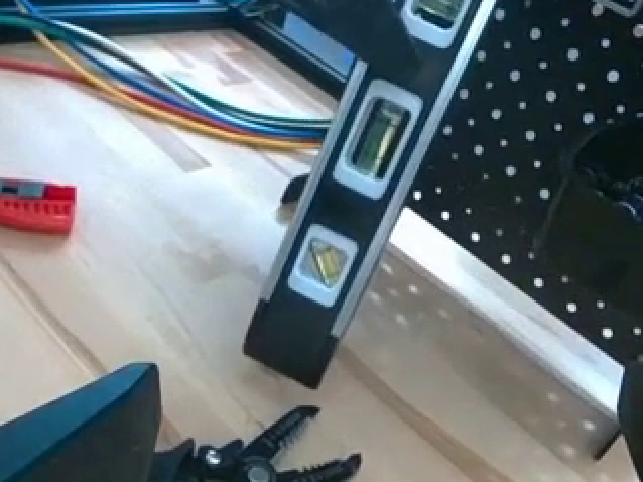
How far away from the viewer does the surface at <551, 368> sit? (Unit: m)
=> ~0.401 m
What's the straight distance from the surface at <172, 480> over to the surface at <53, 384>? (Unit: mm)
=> ~75 mm
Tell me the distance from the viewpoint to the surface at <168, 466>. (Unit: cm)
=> ~27.1 cm
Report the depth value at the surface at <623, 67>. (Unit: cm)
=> ~33.6 cm
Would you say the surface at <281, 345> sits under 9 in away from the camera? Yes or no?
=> no
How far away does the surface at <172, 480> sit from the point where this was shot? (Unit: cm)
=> ~26.7 cm
